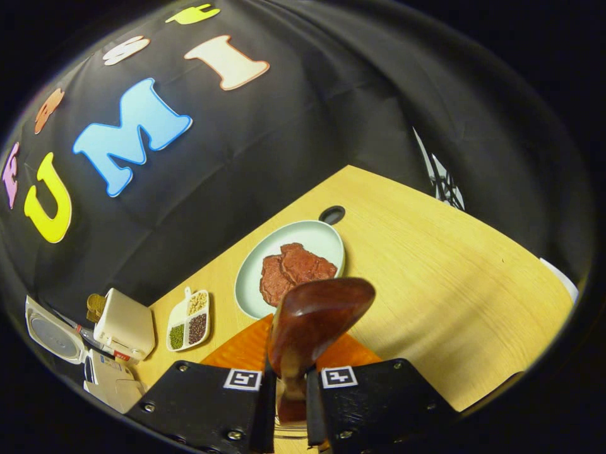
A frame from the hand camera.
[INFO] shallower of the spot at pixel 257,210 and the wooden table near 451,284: The wooden table near 451,284
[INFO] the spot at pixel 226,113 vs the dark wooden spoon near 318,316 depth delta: 0.369 metres
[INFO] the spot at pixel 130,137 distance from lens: 0.348 metres
